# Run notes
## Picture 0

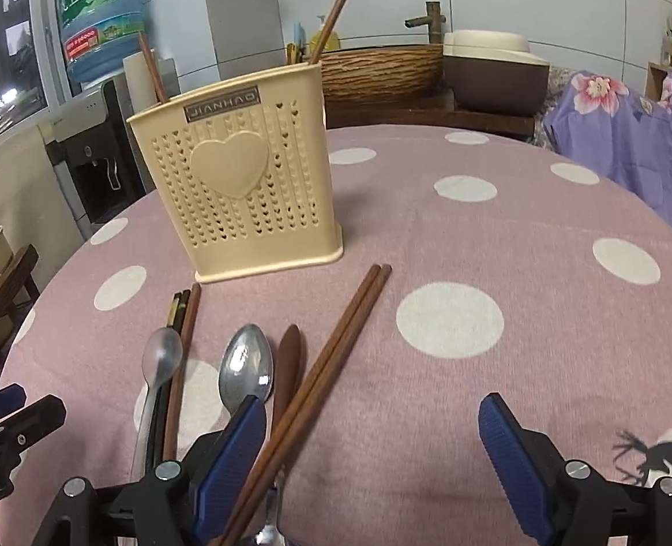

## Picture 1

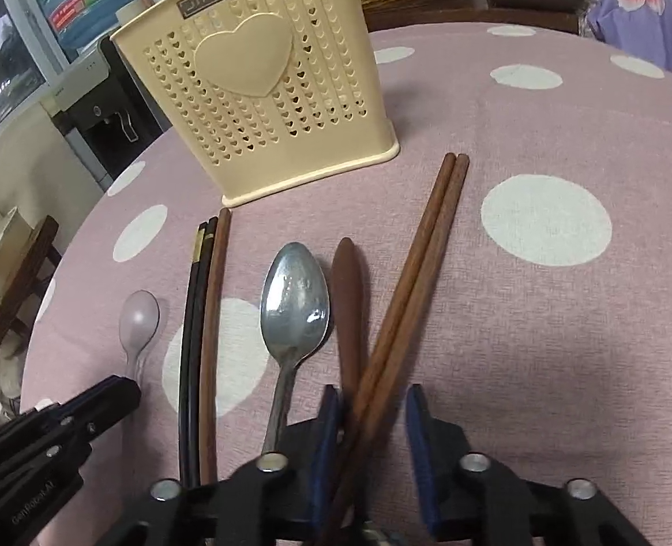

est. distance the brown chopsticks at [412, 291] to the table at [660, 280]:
12.2 centimeters
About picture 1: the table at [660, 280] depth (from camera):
11.3 centimeters
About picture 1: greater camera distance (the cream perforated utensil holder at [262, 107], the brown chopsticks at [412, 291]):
the cream perforated utensil holder
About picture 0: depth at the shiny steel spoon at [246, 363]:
19.5 centimeters
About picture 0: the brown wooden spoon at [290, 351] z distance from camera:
20.8 centimeters
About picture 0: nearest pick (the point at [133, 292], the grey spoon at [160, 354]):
the grey spoon at [160, 354]
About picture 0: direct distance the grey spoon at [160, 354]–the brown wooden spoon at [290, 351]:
8.9 centimeters
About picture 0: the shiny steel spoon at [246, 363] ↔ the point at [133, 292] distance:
19.5 centimeters
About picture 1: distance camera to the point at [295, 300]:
15.1 centimeters
